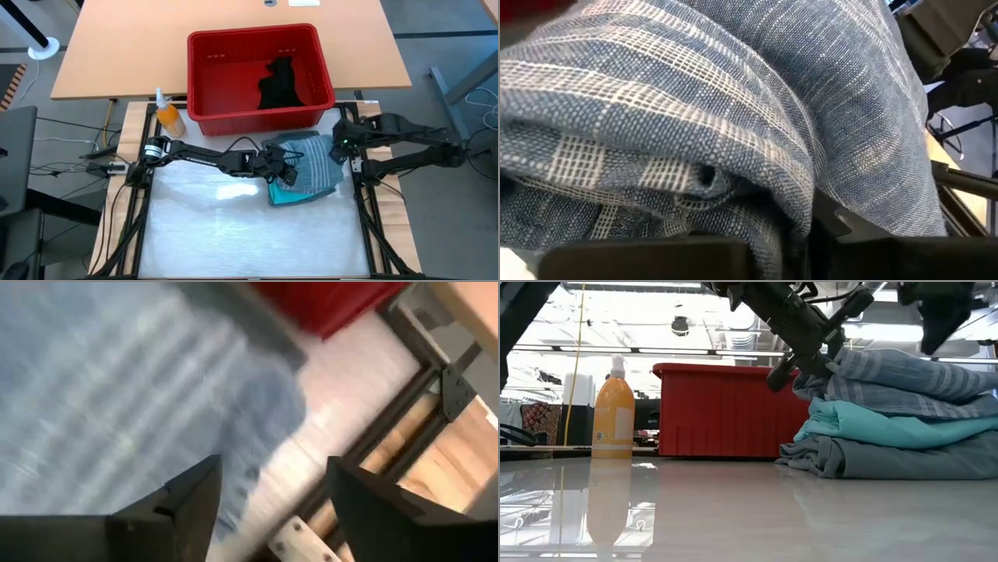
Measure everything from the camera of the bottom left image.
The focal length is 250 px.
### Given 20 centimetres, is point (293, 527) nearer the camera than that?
No

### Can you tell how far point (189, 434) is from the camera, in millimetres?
290 millimetres

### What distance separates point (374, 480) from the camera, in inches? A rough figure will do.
3 inches

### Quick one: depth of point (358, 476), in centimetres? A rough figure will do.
8 centimetres

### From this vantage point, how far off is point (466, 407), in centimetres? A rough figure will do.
35 centimetres

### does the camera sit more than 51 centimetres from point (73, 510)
No

